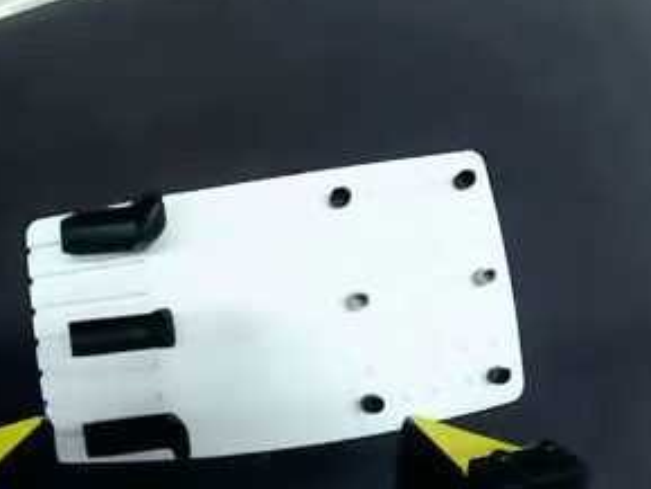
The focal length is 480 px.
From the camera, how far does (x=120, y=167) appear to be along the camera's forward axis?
0.916 feet

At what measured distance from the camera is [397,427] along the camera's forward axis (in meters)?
0.263

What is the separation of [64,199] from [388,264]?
20.7 centimetres

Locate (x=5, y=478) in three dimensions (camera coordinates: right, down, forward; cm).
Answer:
(-6.0, 4.6, 6.9)

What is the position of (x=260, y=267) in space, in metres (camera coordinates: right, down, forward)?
(-0.037, 0.013, 0.271)

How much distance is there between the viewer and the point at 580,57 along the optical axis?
32.6cm

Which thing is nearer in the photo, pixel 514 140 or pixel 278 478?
pixel 278 478

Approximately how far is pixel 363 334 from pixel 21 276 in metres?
0.218

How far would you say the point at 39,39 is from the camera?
0.293 meters

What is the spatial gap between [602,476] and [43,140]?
0.461 metres

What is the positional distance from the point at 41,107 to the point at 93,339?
0.175m

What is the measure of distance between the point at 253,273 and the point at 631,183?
0.950 ft

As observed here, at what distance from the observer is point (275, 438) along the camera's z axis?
0.841 ft

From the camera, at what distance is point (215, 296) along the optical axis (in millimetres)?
266

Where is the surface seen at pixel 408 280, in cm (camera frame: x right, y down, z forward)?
(4.9, 2.1, 27.7)

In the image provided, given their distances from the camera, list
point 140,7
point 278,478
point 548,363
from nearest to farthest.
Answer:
point 278,478 < point 548,363 < point 140,7

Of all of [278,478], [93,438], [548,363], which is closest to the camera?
[93,438]

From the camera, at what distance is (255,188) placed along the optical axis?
27.9 cm

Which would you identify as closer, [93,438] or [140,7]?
[93,438]

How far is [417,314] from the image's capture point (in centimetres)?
27.5

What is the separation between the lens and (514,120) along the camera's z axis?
308 mm

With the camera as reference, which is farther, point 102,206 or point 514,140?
point 514,140

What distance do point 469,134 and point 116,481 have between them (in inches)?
12.44
